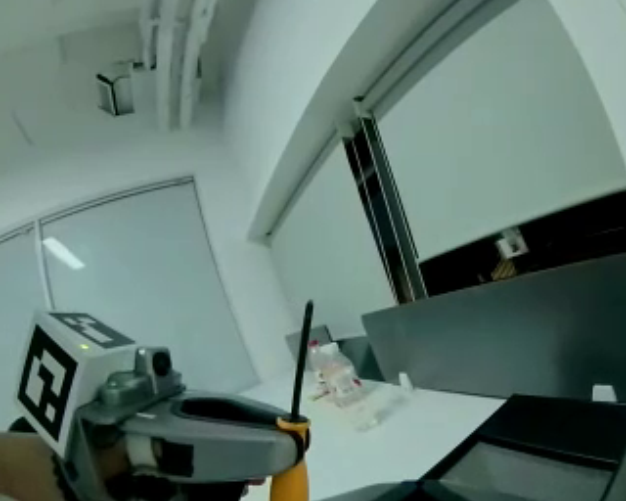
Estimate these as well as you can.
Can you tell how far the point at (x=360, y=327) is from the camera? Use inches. About 54 in from the camera.
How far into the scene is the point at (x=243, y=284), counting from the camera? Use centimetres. 232 cm from the camera.
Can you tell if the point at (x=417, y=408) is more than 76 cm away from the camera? Nope.
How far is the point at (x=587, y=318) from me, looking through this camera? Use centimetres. Roughly 29 cm from the viewpoint.
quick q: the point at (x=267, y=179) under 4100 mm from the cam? Yep.
